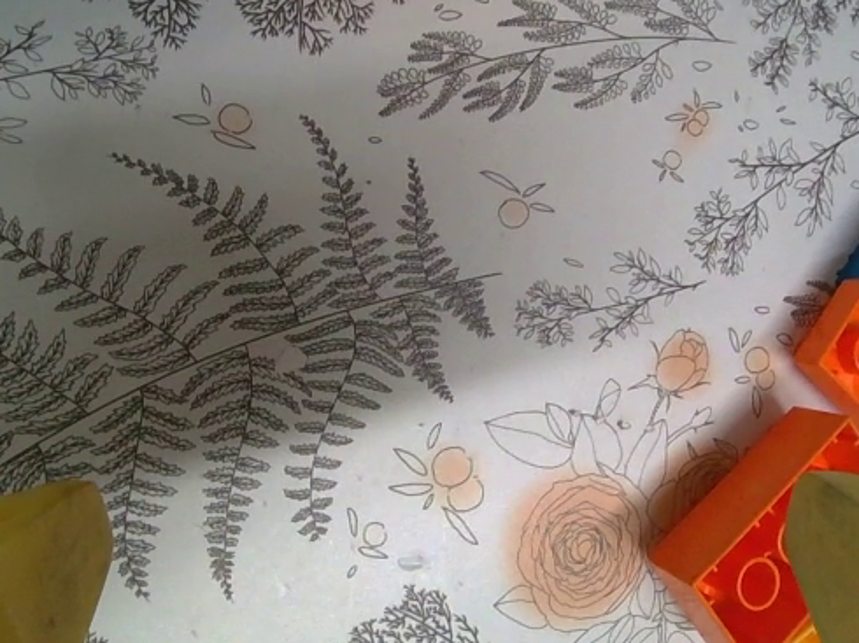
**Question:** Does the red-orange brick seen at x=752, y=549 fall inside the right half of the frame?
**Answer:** Yes

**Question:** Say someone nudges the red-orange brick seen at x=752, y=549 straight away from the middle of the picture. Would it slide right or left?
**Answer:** Right

